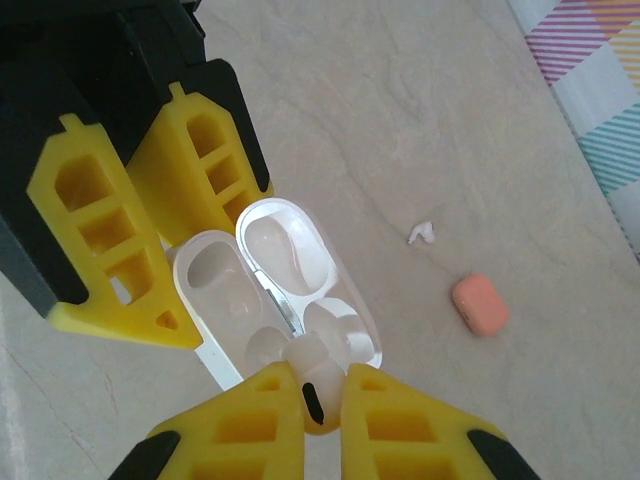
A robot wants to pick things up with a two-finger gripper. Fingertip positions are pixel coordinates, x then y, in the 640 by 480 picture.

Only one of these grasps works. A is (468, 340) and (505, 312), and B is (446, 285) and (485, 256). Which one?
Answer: A

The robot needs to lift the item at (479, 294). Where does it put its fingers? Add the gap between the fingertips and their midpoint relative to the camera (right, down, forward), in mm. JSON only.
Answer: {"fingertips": [[459, 341], [483, 268]], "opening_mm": 88, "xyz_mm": [162, 64, 406]}

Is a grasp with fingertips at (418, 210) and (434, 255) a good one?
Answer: Yes

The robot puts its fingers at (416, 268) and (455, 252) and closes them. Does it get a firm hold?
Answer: No

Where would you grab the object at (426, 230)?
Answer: [[413, 239], [435, 228]]

